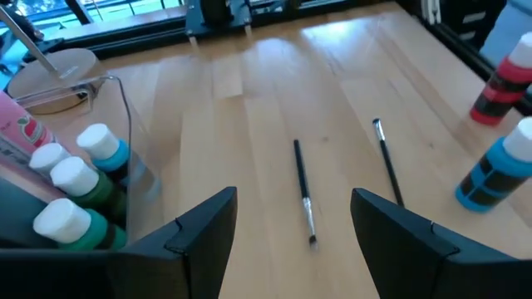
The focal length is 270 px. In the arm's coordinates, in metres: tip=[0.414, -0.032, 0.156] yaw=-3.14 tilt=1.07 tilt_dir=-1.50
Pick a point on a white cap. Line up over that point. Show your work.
White cap: pixel (61, 223)
Going straight down, the gripper lands at: (302, 296)
Gap right in the picture ≈ -0.164 m
Gap up in the picture ≈ 0.027 m
Picture right, in the arm's axes = (cos(yaw), sin(yaw)) = (cos(-3.14), sin(-3.14)) = (-1.000, -0.002)
Picture up, in the arm's axes = (-sin(yaw), cos(yaw)) = (0.002, -1.000)
Move = gap right · picture right + gap up · picture up = -0.164 · (-1.000, -0.002) + 0.027 · (0.002, -1.000) = (0.164, -0.027) m
Goal = tip + move = (0.414, -0.032) + (0.164, -0.027) = (0.578, -0.059) m
Length of the move = √(0.164² + (-0.027)²) = 0.166 m
Lined up to begin with (within 0.02 m)? 0.166 ≥ 0.02, so no
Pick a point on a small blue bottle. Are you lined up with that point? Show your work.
Small blue bottle: pixel (501, 171)
Going straight down, the gripper lands at: (302, 296)
Gap right in the picture ≈ 0.164 m
Gap up in the picture ≈ 0.071 m
Picture right, in the arm's axes = (cos(yaw), sin(yaw)) = (cos(-3.14), sin(-3.14)) = (-1.000, -0.002)
Picture up, in the arm's axes = (-sin(yaw), cos(yaw)) = (0.002, -1.000)
Move = gap right · picture right + gap up · picture up = 0.164 · (-1.000, -0.002) + 0.071 · (0.002, -1.000) = (-0.164, -0.071) m
Goal = tip + move = (0.414, -0.032) + (-0.164, -0.071) = (0.250, -0.103) m
Length of the move = √((-0.164)² + (-0.071)²) = 0.179 m
Lined up (within 0.02 m)? 0.179 ≥ 0.02, so no
